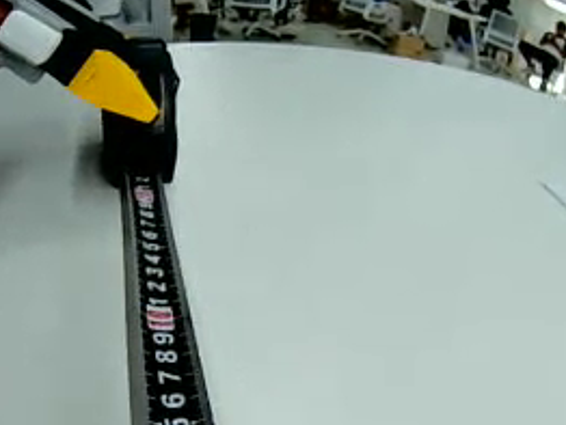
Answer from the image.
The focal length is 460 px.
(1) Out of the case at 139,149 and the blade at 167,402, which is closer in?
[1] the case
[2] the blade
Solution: 2
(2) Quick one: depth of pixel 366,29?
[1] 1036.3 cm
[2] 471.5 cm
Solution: 2
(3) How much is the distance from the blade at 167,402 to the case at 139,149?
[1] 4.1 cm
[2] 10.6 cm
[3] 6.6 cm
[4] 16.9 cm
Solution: 4
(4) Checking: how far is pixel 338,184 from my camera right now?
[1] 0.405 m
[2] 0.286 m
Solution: 2
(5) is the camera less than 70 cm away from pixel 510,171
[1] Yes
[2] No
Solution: 1
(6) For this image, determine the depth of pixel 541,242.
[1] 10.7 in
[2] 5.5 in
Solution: 1
